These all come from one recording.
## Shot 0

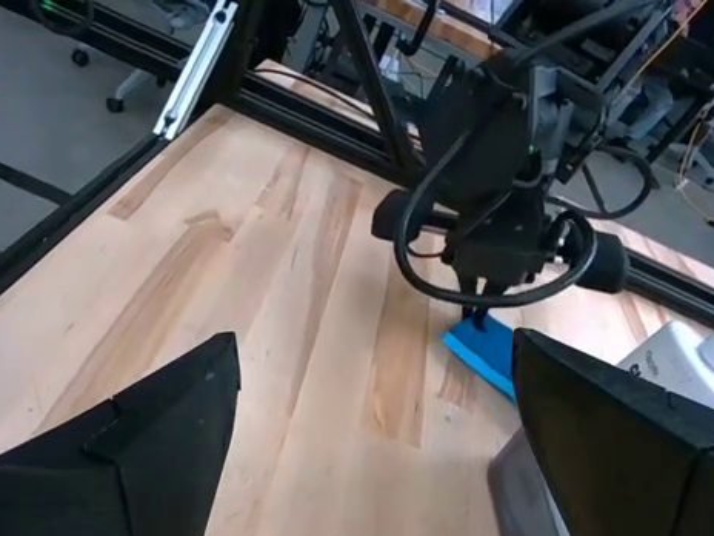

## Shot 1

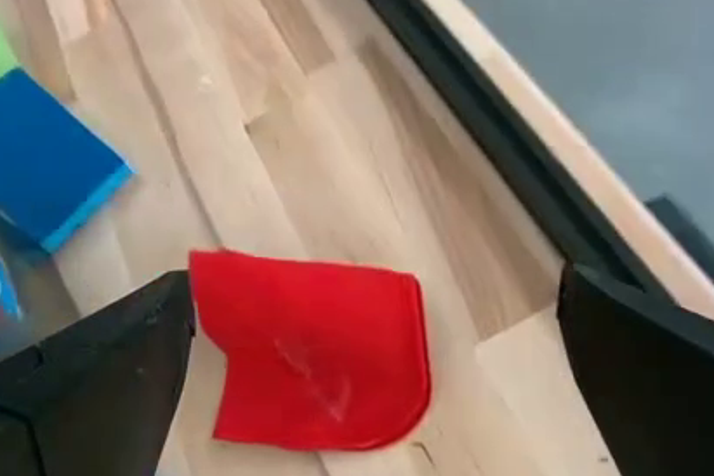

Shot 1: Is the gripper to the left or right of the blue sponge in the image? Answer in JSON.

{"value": "right"}

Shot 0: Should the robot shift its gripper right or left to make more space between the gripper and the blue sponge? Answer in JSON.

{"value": "left"}

